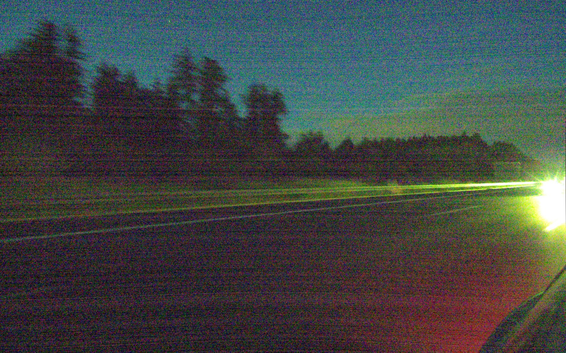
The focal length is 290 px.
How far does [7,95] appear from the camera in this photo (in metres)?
59.2

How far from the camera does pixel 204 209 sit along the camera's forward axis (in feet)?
40.1

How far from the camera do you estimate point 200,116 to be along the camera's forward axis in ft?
203

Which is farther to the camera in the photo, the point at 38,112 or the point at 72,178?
the point at 38,112

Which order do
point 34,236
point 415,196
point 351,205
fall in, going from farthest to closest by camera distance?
point 415,196 → point 351,205 → point 34,236

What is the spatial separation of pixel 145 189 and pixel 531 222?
14694 millimetres

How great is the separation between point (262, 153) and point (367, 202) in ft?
36.8

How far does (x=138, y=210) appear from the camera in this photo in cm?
1144

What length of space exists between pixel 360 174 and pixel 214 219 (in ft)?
82.2

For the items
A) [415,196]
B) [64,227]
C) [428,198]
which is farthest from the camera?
[415,196]

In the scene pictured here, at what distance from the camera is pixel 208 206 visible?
523 inches

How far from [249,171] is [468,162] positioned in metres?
71.8

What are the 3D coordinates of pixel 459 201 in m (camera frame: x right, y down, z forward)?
(10.53, 1.60, 17.06)

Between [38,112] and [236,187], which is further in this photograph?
[38,112]

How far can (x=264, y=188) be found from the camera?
57.7 feet

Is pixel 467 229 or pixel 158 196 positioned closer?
pixel 467 229

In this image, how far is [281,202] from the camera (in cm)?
1607

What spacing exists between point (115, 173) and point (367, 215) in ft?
53.3

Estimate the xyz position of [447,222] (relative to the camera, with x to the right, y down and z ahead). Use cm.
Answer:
(534, 152, 930)

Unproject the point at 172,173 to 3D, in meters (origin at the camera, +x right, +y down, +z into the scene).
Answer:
(-8.00, 0.03, 22.01)

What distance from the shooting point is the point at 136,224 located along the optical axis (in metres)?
8.51

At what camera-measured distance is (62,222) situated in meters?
8.67

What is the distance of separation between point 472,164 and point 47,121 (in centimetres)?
9284
